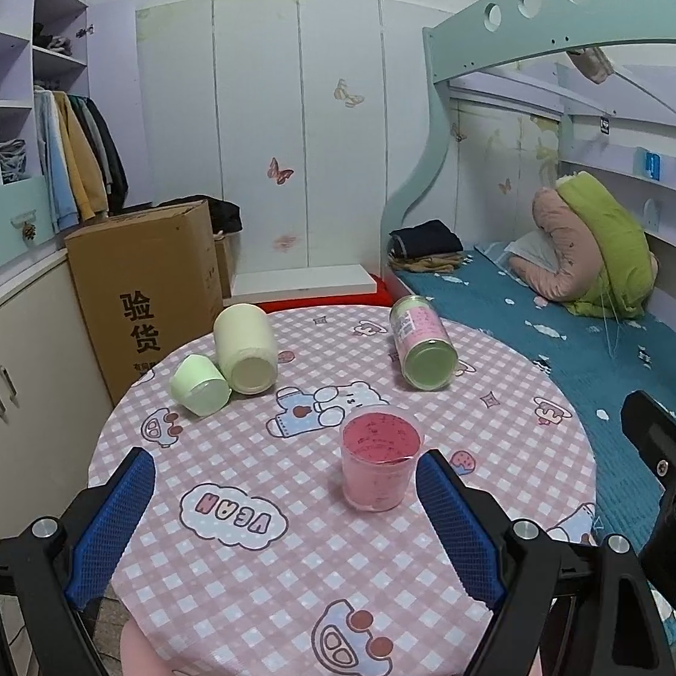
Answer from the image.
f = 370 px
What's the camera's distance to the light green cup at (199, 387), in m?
0.388
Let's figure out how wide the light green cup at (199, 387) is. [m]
0.068
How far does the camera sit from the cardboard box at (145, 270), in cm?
107.2
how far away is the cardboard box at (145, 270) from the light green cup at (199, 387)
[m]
0.819
